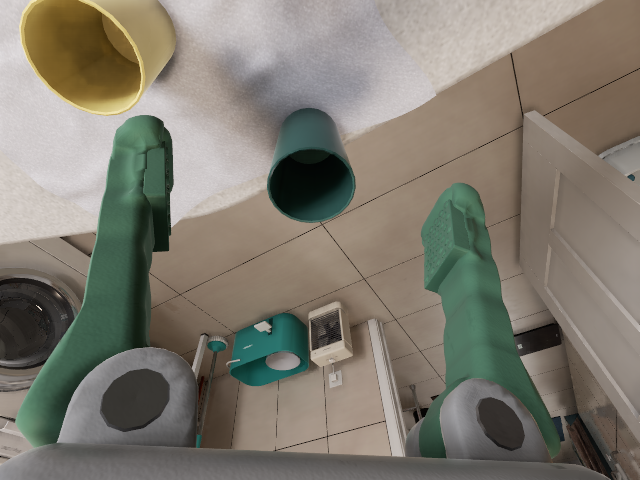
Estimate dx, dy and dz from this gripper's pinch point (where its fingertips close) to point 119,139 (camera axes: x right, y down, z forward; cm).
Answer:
(-5.7, -0.8, -3.1)

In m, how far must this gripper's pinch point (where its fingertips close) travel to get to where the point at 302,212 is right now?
0.188

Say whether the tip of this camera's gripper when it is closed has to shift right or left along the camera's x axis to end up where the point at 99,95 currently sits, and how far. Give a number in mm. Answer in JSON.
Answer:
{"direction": "left", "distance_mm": 161}

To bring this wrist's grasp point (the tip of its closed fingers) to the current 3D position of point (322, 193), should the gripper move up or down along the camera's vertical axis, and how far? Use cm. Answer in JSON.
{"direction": "up", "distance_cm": 2.4}

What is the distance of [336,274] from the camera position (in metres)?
1.811

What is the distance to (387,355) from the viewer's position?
76.76 inches

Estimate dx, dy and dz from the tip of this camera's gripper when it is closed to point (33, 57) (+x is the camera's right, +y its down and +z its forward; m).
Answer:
(-0.181, -0.095, 0.085)

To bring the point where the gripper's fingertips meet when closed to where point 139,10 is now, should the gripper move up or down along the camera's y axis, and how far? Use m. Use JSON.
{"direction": "up", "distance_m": 0.140}

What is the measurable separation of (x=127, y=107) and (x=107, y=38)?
0.352 feet

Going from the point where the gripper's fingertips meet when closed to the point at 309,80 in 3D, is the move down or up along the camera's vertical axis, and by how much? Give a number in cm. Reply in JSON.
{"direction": "up", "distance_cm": 13.1}

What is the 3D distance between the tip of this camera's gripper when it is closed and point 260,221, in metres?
1.443

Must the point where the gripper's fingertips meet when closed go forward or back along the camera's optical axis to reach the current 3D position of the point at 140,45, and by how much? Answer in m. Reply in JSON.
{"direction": "forward", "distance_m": 0.087}

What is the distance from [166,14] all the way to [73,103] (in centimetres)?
11.2

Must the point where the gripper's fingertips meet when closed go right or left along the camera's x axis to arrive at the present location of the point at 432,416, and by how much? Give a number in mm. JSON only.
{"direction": "right", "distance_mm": 28}

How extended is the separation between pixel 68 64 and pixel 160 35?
0.224ft

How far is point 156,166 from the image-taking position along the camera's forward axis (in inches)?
3.89

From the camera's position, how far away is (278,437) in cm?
191.1

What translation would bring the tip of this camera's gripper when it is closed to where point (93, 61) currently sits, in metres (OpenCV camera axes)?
(-0.177, -0.120, 0.137)

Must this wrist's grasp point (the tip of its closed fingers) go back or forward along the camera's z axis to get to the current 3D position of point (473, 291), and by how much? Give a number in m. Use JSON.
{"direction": "back", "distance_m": 0.037}

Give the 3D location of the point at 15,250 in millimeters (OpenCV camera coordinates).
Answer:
(-1207, 42, 1351)
